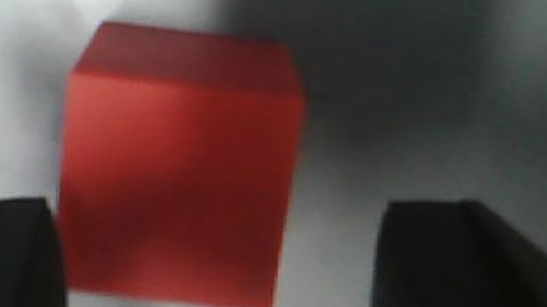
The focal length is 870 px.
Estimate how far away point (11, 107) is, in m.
0.170
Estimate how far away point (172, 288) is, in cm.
13.4
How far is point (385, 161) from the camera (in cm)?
17.2
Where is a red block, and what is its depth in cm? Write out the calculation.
Pixel: (180, 122)
Opposite edges: (63, 152), (291, 180)
Span in pixels = sqrt((291 - 63)**2 + (180 - 152)**2) = 230 px
Actual span ~ 3.4 cm
Distance from the camera = focal length * actual span / span in pixels = 870 * 3.4 / 230 = 12.9 cm
